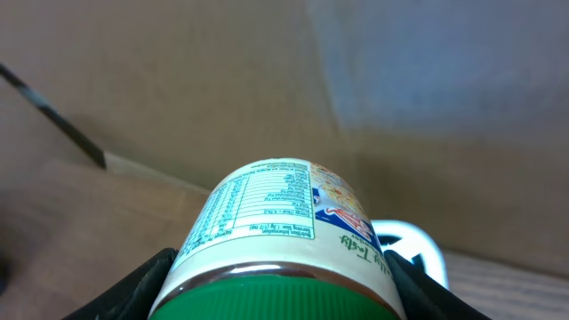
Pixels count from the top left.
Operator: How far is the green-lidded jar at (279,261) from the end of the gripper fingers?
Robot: 0.033 m.
